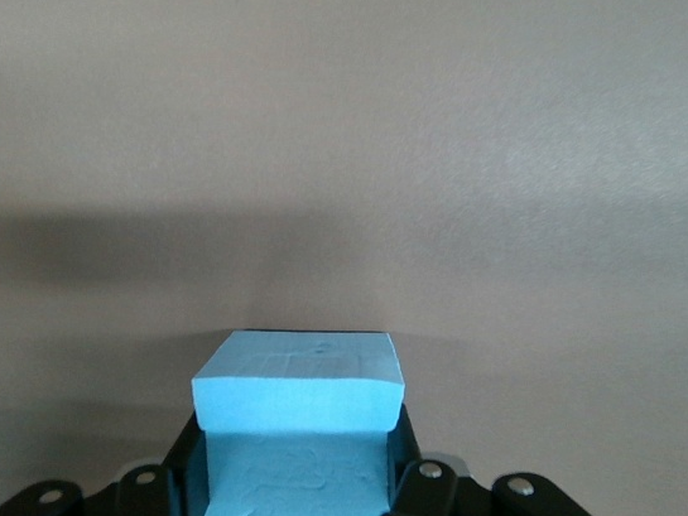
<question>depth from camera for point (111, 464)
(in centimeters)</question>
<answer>20.6 cm</answer>
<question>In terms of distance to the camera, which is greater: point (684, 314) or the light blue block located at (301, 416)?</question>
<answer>Point (684, 314)</answer>
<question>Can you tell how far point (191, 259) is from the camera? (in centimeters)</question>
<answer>19.6 cm</answer>
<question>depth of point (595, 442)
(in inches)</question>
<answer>7.9 in</answer>
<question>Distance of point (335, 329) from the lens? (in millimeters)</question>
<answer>197 mm</answer>
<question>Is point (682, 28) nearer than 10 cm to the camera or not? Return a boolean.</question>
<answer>False</answer>
